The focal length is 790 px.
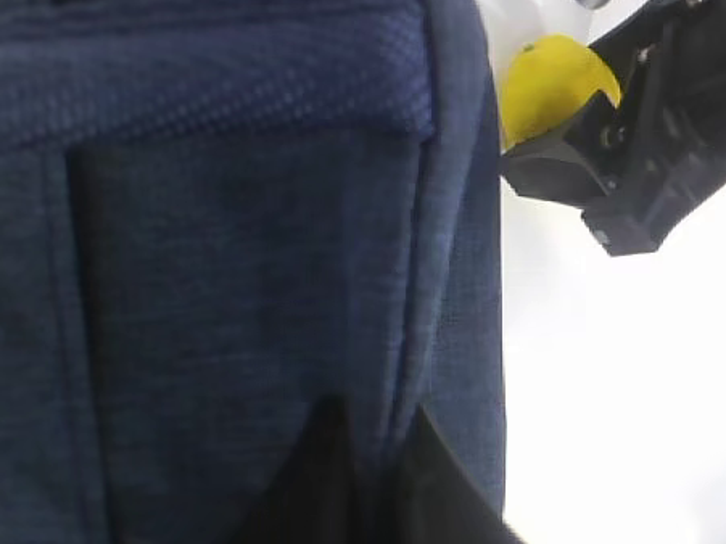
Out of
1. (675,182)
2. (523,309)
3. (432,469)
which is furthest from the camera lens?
(523,309)

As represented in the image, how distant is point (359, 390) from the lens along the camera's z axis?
0.10 metres

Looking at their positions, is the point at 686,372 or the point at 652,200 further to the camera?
the point at 686,372

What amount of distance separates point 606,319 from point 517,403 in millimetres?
72

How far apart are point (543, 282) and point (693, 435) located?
0.16 m

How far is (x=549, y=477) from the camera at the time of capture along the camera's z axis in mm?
437

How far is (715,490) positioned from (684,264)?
5.82 inches

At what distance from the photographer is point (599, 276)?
17.15 inches

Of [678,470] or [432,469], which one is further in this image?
[678,470]

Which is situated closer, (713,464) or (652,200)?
(652,200)

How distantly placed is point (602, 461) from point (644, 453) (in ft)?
0.11

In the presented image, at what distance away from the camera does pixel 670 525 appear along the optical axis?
0.49 m

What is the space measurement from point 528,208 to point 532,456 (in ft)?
0.44

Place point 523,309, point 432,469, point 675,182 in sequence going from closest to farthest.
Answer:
point 432,469, point 675,182, point 523,309

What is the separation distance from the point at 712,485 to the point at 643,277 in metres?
0.15

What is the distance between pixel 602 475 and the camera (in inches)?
17.93

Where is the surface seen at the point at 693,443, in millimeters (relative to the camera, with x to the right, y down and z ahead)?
(199, 103, 487)

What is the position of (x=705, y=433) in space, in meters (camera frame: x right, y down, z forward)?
(0.209, 0.098, 0.491)

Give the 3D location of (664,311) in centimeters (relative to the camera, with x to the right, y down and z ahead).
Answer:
(17.4, 2.3, 46.2)

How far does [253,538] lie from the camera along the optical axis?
3.19 inches

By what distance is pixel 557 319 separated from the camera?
42.5cm

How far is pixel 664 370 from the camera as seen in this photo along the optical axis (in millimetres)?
468

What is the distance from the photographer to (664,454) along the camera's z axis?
47.7 centimetres
